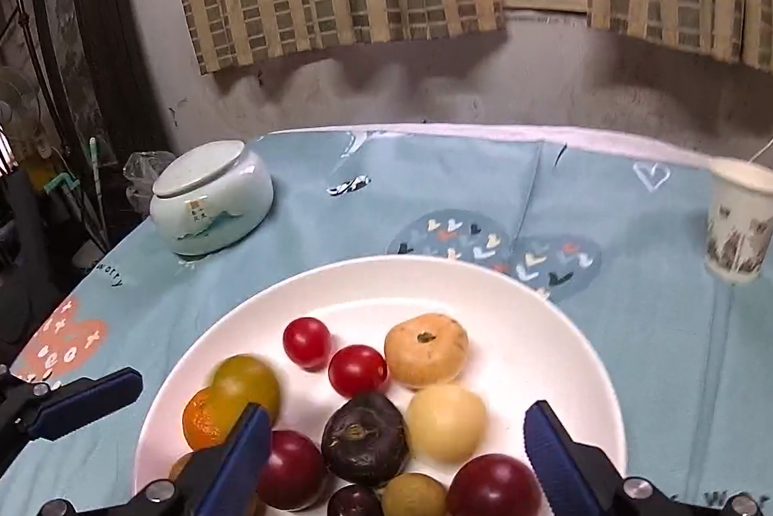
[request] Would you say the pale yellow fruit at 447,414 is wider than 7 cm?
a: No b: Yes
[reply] a: No
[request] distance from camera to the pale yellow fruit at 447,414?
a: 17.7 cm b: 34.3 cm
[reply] a: 17.7 cm
